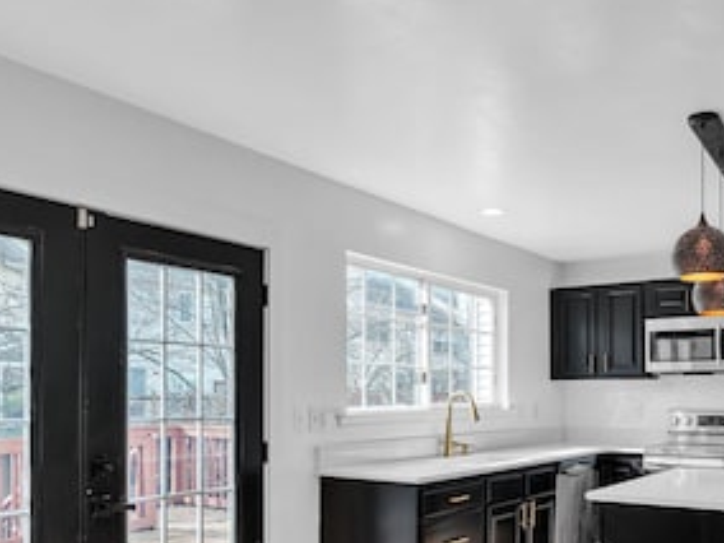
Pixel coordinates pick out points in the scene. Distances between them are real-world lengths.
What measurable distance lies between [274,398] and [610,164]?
6.48 ft

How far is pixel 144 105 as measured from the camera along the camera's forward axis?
349cm

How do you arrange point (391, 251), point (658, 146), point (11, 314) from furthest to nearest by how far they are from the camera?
point (391, 251) → point (658, 146) → point (11, 314)

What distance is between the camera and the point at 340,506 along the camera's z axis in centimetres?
411

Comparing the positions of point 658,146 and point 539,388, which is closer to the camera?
point 658,146

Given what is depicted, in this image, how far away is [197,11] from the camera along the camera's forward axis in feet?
8.50

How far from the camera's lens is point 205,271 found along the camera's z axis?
3731 mm

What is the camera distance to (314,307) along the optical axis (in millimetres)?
4265

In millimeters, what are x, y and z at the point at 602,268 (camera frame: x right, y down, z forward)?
(1999, -20, 6604)

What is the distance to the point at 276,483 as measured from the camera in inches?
155

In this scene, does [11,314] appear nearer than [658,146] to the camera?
Yes

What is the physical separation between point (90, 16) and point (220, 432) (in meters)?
1.80

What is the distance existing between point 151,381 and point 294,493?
3.26 feet

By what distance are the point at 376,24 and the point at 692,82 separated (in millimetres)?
1179

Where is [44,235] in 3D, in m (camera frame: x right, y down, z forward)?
(-1.11, -0.11, 3.16)

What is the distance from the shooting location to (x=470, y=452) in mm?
5410

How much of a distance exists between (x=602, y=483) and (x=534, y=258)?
1.87 metres

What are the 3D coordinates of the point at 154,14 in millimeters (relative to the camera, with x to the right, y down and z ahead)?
(-590, -742, 2628)

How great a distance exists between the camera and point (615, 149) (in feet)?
12.1

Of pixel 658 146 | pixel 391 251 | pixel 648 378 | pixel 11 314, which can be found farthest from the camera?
pixel 648 378

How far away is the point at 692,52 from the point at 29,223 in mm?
2344

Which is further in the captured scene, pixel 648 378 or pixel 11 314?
pixel 648 378

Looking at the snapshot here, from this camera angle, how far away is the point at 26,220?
3.11 metres
